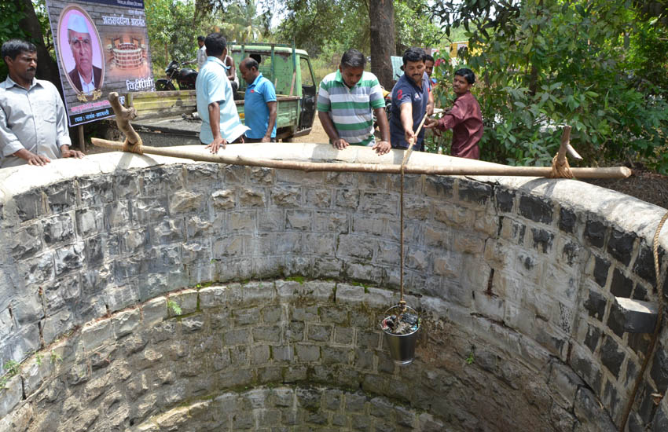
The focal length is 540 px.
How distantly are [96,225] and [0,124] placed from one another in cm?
101

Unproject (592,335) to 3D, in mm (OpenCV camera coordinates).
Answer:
(1520, 703, 3186)

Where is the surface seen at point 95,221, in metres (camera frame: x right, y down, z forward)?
(-1.67, 0.04, 3.80)

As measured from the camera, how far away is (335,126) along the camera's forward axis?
484 centimetres

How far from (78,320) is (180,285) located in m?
0.83

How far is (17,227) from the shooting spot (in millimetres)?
3279

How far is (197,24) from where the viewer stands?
19031 mm

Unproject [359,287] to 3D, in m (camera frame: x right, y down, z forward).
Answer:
(0.22, 0.60, 4.60)

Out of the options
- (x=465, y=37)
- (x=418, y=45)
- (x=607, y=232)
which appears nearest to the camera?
(x=607, y=232)

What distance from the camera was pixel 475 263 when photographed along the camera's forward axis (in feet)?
13.3

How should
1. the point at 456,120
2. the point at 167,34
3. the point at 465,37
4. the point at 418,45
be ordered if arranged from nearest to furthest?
1. the point at 456,120
2. the point at 465,37
3. the point at 167,34
4. the point at 418,45

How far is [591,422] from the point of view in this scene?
3230 millimetres

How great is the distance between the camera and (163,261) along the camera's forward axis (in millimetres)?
4270

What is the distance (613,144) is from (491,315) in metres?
3.39

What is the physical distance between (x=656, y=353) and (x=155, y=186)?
11.1ft

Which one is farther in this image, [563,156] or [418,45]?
[418,45]

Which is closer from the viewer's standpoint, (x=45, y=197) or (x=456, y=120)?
(x=45, y=197)

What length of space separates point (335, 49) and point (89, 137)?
21970 millimetres

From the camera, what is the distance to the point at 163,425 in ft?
14.6

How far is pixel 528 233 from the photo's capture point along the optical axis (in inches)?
142

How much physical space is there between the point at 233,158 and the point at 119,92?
238 inches

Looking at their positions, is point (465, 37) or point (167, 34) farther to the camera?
point (167, 34)

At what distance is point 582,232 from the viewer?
320 cm
